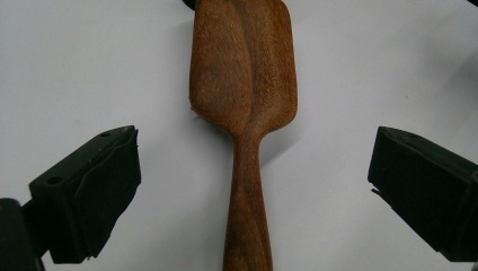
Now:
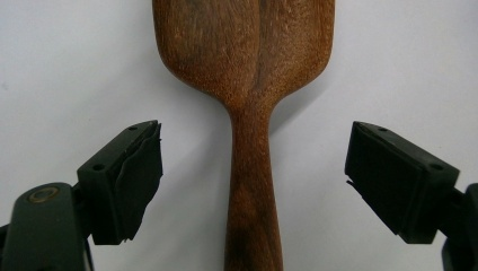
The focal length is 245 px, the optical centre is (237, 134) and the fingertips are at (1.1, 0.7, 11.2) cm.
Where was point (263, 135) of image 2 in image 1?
[255, 153]
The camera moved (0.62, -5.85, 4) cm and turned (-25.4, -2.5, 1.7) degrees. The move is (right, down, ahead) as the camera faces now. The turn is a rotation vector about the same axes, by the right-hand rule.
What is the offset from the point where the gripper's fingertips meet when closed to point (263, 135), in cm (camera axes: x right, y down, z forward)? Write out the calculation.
Match in image 1: (255, 153)
Lens distortion: small
Corrected for the turn = (255, 153) rotated by (25.4, 2.5, -1.7) degrees = (266, 39)
Parallax in y = 39 − 135 = -96 px
Pixels from centre = 39 − 134 = -95 px
Depth = (focal length × move down − pixels from centre × move ahead) ÷ parallax = (245 × (-5.85) − (-95) × 4) ÷ (-96) = (-1433.25 − (-380)) ÷ (-96) = -1053.25 ÷ (-96) = 11.0 cm
Right of the camera = (x − centre x) × depth ÷ focal length = (263 − 237) × 11.0 ÷ 245 = 1.2 cm
Down from the camera = (y − centre y) × depth ÷ focal length = (135 − 134) × 11.0 ÷ 245 = 0.0 cm
From the fingertips = (right, down, depth) − fingertips = (1.2, 0.0, 11.0) − (1.1, 0.7, 11.2) = (0.1, -0.7, -0.2) cm
Between the fingers? yes
